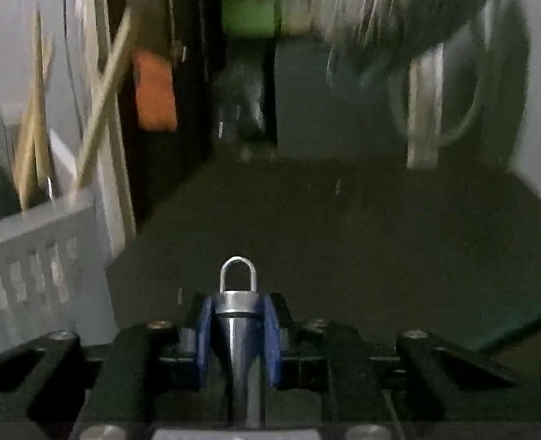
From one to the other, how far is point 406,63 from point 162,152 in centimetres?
144.5

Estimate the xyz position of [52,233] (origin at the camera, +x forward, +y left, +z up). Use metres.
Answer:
(0.185, 0.097, -0.007)

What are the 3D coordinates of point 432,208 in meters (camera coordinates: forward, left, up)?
(0.513, -0.192, 0.012)

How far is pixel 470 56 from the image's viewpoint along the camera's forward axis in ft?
2.405

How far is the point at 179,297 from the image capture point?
14.84 inches

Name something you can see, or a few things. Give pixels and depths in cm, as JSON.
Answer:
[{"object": "table", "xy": [383, 224], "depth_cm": 48.4}, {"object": "green-handled knife", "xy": [513, 325], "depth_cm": 31.3}]

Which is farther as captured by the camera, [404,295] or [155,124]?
[155,124]

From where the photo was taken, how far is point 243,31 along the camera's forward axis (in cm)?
200.1

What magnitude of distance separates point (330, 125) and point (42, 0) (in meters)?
0.852

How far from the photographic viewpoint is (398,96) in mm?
751

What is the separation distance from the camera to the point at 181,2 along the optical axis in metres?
1.607

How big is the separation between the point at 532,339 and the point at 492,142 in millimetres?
550

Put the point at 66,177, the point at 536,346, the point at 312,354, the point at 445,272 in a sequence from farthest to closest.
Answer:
the point at 445,272
the point at 536,346
the point at 66,177
the point at 312,354

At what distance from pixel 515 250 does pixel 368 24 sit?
35.3 cm

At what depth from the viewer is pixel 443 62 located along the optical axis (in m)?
0.807

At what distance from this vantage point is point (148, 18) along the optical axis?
65.69 inches

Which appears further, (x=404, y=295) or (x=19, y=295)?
(x=404, y=295)

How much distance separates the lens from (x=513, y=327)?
1.013ft
